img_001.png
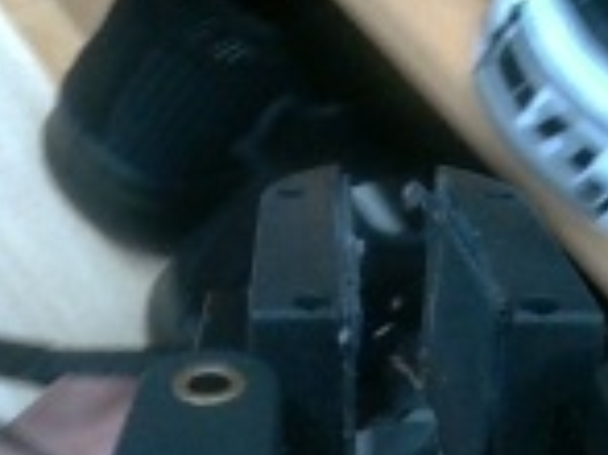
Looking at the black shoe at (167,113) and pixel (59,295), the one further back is pixel (59,295).
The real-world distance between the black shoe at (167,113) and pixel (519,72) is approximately 0.163 metres.
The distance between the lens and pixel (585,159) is 0.140 metres.
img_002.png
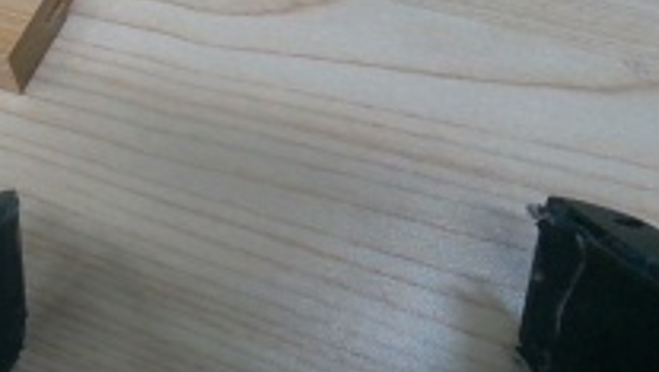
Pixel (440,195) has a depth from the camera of 0.121 metres.
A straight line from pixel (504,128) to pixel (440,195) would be 0.019 metres long.
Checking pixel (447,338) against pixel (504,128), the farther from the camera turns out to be pixel (504,128).
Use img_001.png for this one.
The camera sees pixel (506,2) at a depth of 0.152 metres.
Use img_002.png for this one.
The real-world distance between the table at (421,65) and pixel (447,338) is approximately 0.053 metres.
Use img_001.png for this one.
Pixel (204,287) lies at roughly 0.272 metres from the camera.
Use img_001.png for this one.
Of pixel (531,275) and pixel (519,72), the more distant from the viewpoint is pixel (519,72).
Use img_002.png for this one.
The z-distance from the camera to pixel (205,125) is 0.120 metres.
